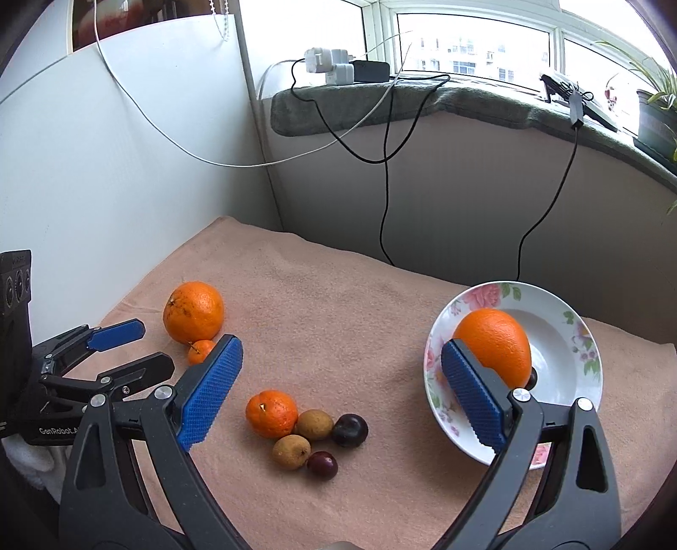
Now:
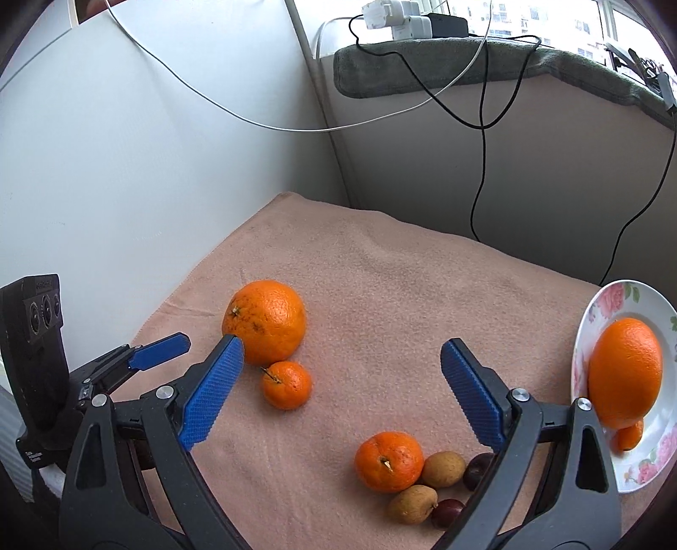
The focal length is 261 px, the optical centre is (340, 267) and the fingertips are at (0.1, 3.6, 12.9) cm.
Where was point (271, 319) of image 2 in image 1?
[196, 306]
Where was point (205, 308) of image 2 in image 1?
[152, 307]
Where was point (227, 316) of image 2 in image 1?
[167, 306]
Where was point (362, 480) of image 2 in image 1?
[251, 428]
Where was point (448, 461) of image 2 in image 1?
[315, 416]
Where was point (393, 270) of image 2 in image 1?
[293, 278]
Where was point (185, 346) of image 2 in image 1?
[139, 332]
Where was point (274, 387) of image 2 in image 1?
[195, 356]
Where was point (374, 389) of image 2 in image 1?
[268, 363]
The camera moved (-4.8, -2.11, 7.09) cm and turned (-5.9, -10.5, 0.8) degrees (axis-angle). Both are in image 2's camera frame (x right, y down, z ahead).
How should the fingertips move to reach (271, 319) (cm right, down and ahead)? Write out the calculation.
Match in image 1: (196, 306)
Lens distortion: too large to triangulate
Estimated depth ≈ 18.1 cm
Right of the camera ≈ -4.9 cm
Down from the camera ≈ 3.8 cm
Offset = (right, down, depth) - fingertips = (-4.9, 3.8, 18.1) - (0.1, 3.6, 12.9) = (-5.0, 0.2, 5.2) cm
Between the fingers? no
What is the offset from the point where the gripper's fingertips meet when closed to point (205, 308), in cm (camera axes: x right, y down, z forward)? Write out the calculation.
Match in image 1: (152, 307)
Lens distortion: too large to triangulate
Estimated depth ≈ 26.6 cm
Right of the camera ≈ -15.4 cm
Down from the camera ≈ 4.7 cm
Offset = (right, down, depth) - fingertips = (-15.4, 4.7, 26.6) - (0.1, 3.6, 12.9) = (-15.5, 1.1, 13.7) cm
Between the fingers? no
